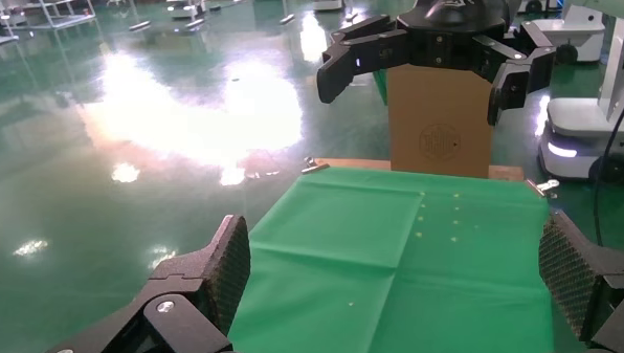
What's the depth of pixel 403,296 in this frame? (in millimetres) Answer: about 732 millimetres
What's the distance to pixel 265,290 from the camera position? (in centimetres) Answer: about 76.6 centimetres
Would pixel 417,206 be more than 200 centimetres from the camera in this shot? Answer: no
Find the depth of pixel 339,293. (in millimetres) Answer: about 750 millimetres
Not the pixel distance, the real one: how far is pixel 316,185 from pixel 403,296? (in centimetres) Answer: about 37.2 centimetres
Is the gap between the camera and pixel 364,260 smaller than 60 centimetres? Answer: no
